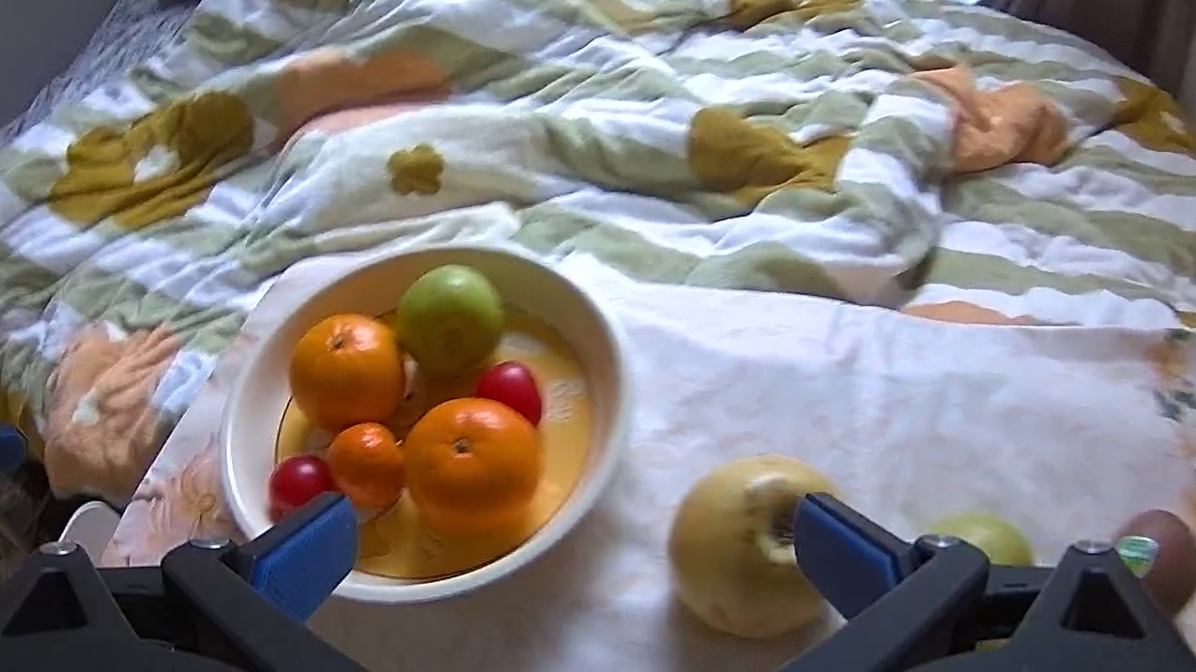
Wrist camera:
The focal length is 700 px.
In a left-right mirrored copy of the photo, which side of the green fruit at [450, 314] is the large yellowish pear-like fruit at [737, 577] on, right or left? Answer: left
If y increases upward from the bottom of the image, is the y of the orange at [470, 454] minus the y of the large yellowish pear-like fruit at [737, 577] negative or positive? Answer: positive
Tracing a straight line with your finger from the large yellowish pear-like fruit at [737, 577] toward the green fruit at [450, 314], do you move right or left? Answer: left
